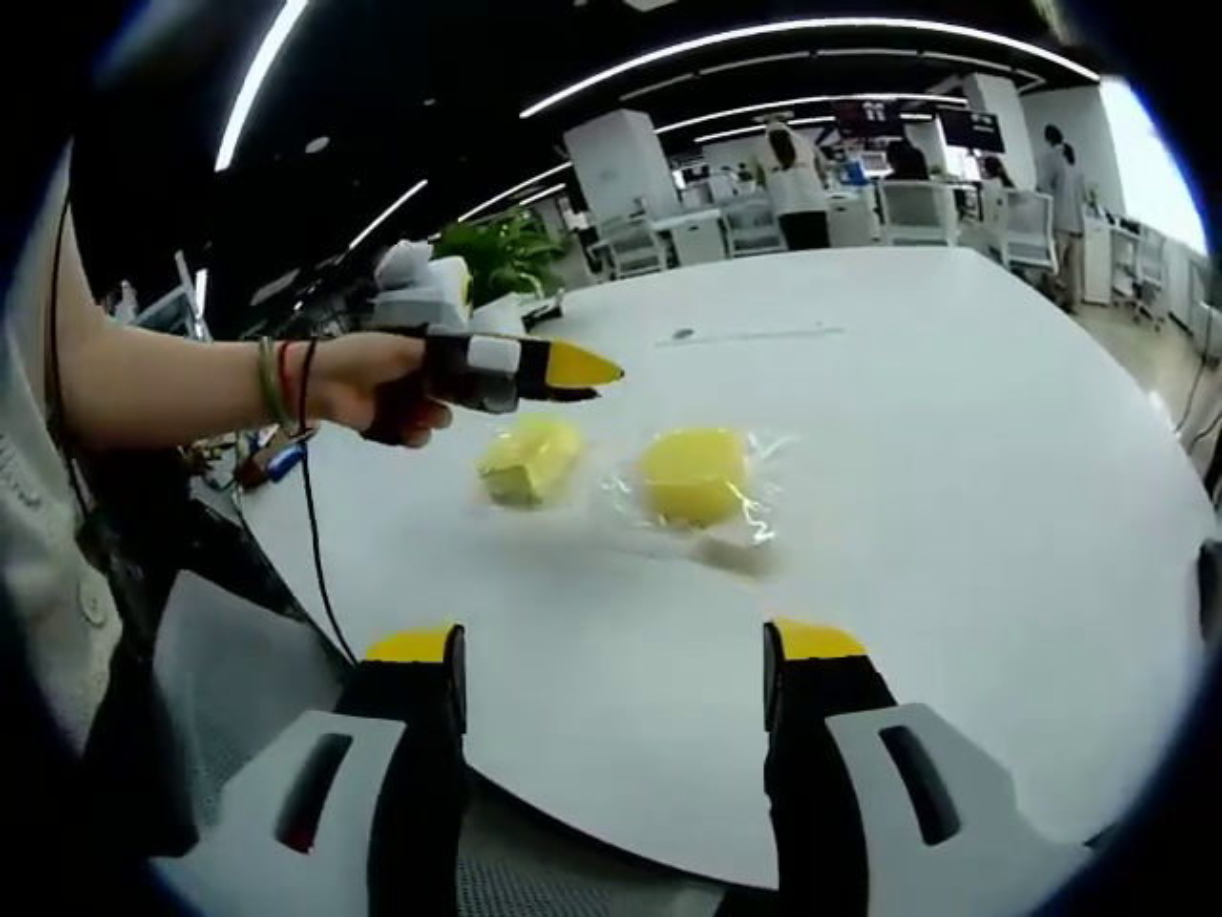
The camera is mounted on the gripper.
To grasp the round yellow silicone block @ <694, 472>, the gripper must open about 3.0 in.
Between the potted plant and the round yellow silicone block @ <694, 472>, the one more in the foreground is the round yellow silicone block.
